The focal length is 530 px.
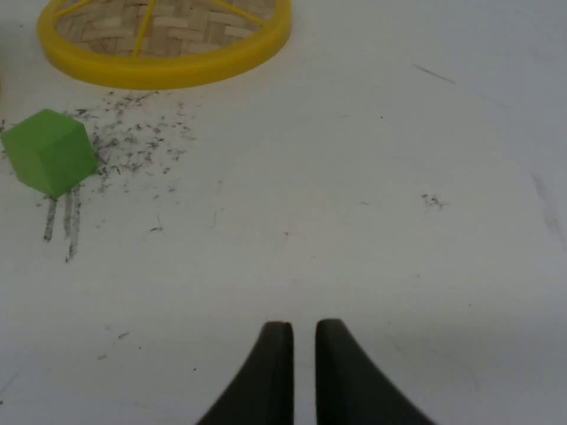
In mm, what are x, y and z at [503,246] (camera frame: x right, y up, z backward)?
(105, -16, -259)

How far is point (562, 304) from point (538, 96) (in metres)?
0.172

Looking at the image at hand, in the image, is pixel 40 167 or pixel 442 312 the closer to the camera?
pixel 442 312

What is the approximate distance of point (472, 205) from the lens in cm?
28.0

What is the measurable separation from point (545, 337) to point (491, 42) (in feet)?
0.871

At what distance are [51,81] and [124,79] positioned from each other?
5.7 centimetres

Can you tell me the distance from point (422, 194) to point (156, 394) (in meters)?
0.168

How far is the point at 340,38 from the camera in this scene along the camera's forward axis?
42.0cm

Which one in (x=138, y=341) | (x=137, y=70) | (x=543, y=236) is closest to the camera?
(x=138, y=341)

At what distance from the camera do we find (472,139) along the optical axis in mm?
322

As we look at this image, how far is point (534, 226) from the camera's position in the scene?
10.57 inches

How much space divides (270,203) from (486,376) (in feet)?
0.431

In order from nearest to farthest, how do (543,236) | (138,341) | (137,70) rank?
(138,341) → (543,236) → (137,70)

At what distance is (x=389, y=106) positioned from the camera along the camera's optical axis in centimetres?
34.8

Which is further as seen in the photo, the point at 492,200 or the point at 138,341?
the point at 492,200

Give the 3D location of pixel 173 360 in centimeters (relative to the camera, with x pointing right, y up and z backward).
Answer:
(-4.4, -6.0, -21.5)

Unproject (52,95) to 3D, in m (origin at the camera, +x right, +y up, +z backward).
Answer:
(-0.157, 0.080, -0.362)

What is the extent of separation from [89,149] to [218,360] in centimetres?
14.8

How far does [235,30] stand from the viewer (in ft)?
1.296

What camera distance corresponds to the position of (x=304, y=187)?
0.292m

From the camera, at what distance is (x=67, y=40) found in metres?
0.386

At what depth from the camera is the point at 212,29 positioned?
39.4 cm
